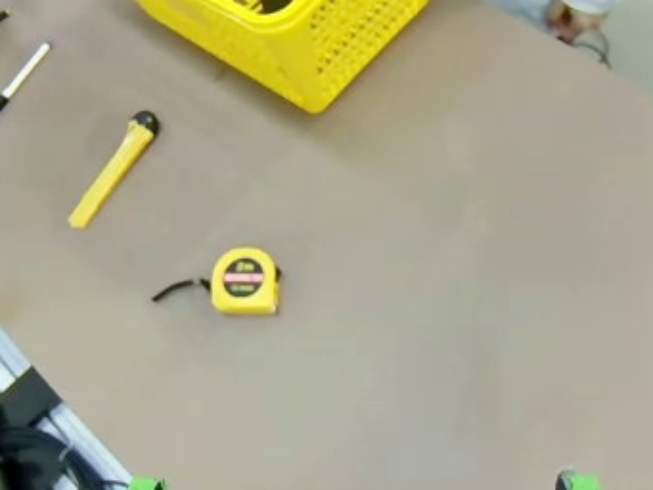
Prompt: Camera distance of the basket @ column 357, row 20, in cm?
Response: Around 61.2 cm.

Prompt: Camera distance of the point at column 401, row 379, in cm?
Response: Around 57.4 cm.

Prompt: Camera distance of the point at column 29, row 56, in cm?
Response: Around 82.3 cm.

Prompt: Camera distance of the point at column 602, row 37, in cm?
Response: Around 177.0 cm.

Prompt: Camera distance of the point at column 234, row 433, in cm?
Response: Around 58.3 cm.

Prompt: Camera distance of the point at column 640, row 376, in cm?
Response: Around 53.5 cm.

